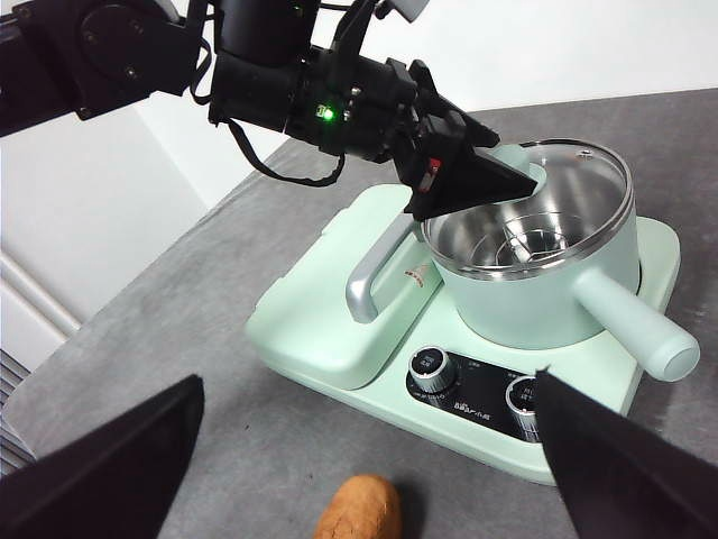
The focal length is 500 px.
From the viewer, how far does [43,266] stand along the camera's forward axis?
53.16 inches

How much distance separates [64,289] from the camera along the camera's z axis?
1.396 metres

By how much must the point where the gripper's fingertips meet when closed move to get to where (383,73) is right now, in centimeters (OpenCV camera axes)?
(0.8, -15.0, 19.0)

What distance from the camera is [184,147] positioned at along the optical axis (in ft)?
4.853

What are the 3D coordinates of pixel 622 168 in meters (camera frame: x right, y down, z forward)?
(0.185, -0.072, 0.371)

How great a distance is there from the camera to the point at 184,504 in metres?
0.498

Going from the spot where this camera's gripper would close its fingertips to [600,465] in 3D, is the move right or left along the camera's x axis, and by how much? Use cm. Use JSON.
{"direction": "right", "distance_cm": 4.1}

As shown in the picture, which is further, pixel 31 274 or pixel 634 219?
pixel 31 274

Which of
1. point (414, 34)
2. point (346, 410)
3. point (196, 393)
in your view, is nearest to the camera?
point (196, 393)

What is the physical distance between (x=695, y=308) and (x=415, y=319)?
0.776 feet

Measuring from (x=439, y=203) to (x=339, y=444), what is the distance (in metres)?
0.254

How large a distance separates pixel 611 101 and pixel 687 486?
755mm

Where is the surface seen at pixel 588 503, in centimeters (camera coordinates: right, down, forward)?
(4.2, 4.5, 9.7)

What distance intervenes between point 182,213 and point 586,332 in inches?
58.21

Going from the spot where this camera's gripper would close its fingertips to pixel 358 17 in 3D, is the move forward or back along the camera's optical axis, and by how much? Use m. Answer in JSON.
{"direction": "forward", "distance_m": 0.161}

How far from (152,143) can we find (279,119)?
1.372 metres

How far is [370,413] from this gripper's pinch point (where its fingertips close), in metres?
0.336

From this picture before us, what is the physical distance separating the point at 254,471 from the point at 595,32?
0.683 m

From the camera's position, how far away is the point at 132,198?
59.27 inches

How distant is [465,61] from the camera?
0.817m

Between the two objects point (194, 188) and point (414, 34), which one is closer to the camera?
point (414, 34)

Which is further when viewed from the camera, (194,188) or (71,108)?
(194,188)

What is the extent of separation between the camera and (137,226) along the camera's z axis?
1526mm

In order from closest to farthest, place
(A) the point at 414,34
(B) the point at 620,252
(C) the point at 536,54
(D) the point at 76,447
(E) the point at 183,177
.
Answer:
(D) the point at 76,447 → (B) the point at 620,252 → (C) the point at 536,54 → (A) the point at 414,34 → (E) the point at 183,177

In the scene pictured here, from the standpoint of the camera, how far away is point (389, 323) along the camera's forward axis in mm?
446

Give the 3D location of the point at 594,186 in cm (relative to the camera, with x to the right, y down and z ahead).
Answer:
(16.9, -6.0, 38.0)

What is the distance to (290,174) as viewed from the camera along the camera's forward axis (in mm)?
990
